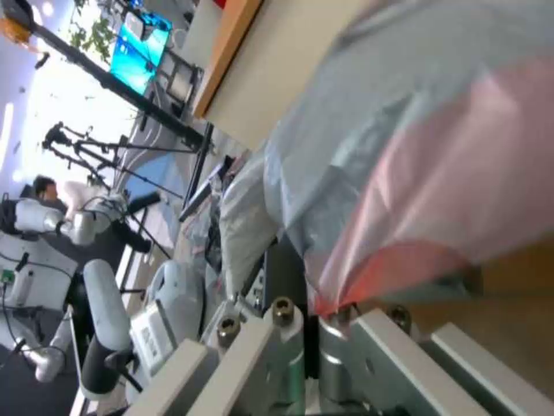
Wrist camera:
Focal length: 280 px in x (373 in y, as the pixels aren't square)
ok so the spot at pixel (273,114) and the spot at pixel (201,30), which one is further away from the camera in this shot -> The spot at pixel (201,30)
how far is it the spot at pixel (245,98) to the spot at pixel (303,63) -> 10.3 cm
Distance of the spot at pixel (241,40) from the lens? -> 37.2 cm
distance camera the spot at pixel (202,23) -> 100.8 cm
